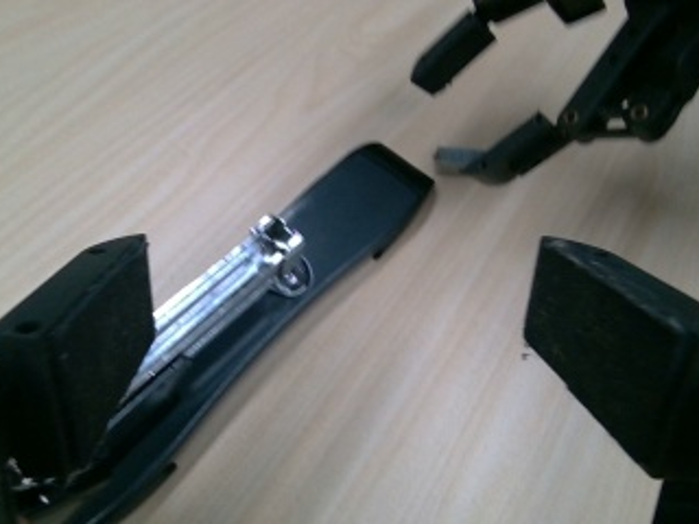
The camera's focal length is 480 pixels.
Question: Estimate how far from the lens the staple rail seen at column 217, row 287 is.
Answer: 0.170 m

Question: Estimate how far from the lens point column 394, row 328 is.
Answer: 0.224 m

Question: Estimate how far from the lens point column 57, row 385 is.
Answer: 0.065 m

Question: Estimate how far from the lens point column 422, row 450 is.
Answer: 0.198 m

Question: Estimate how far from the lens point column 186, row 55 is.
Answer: 0.291 m

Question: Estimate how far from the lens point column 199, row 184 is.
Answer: 0.244 m

